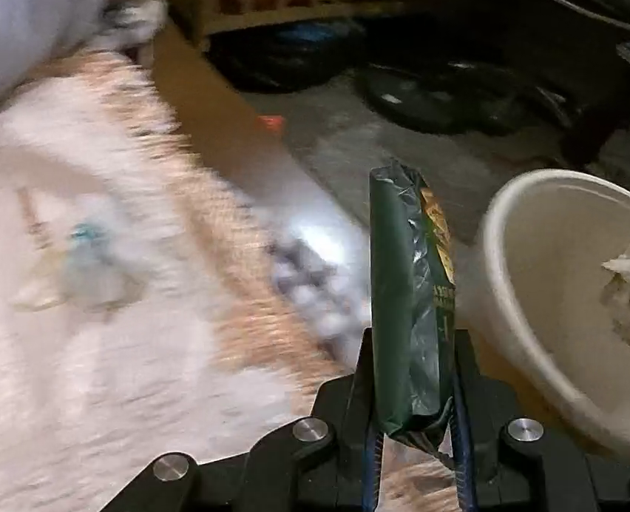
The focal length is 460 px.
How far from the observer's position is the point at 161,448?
184 millimetres

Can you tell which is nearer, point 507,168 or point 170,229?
point 170,229

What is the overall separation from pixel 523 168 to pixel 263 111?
69.9cm

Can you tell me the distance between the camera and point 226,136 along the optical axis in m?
0.327

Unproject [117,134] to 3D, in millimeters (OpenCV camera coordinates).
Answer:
(-138, -79, 283)

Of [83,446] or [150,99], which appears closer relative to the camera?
[83,446]

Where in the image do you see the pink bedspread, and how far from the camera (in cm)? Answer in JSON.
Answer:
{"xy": [74, 345], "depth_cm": 21.2}

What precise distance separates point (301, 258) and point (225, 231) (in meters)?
0.044

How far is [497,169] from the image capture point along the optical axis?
1.089 meters

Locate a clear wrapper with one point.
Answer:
(89, 263)

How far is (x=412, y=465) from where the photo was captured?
0.179 metres

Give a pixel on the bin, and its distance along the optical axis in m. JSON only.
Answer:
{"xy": [569, 315], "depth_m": 0.460}

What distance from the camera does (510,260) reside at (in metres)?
0.387

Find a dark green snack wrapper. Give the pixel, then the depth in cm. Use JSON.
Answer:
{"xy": [410, 315], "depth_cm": 9.1}

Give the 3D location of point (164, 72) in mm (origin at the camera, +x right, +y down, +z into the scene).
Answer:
(-141, -157, 370)

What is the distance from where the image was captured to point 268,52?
3.433 ft

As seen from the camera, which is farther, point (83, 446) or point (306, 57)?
point (306, 57)

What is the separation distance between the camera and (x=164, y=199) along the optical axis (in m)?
0.263

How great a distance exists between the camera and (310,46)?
1068 millimetres

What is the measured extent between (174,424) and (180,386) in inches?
0.75

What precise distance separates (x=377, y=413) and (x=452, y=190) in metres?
0.995
